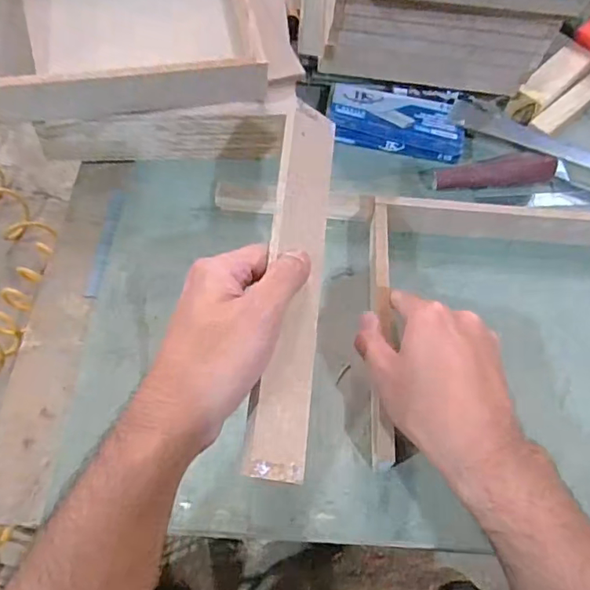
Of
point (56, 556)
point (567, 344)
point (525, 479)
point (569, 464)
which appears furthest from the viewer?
point (567, 344)

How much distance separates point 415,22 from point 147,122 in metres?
0.241

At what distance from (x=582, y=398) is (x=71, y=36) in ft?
1.676

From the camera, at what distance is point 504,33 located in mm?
440

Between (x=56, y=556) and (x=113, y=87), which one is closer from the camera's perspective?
(x=56, y=556)

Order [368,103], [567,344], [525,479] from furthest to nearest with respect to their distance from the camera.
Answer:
[368,103]
[567,344]
[525,479]

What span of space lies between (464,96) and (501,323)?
0.235m

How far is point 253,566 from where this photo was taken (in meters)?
0.735

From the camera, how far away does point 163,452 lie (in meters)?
0.221

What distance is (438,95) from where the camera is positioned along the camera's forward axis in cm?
49.5

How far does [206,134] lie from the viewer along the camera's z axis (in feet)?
1.440

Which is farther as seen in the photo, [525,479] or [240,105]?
[240,105]

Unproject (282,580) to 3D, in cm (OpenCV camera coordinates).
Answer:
(-1.8, 40.2, 72.6)

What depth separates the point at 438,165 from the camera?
1.540ft

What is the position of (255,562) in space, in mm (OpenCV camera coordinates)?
(-57, 383, 737)

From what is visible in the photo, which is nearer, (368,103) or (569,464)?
(569,464)

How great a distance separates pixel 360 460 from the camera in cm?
34.2

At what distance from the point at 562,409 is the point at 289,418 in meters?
0.222

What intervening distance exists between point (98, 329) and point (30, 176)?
802 millimetres

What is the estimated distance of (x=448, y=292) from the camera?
1.359 feet

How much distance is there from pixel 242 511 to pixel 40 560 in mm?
141

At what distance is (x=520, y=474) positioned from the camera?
25.5cm

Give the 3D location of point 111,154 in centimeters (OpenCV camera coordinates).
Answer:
(-16.1, -12.3, 45.1)
